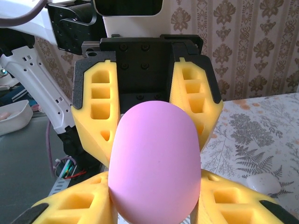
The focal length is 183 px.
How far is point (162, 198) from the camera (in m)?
0.070
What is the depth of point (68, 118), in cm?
41.6
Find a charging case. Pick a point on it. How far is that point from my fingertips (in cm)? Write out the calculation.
Where the fingertips would meet: at (153, 181), depth: about 9.3 cm
Charging case: at (156, 165), depth: about 7.5 cm
Ahead = object depth - fingertip depth = 7.5 - 9.3 = -1.8 cm
Right of the fingertips: about 0.1 cm
Down from the fingertips: about -1.4 cm
Distance = sqrt(ahead^2 + right^2 + down^2) = sqrt((-1.8)^2 + 0.1^2 + (-1.4)^2) = 2.3 cm
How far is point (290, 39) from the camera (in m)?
0.619
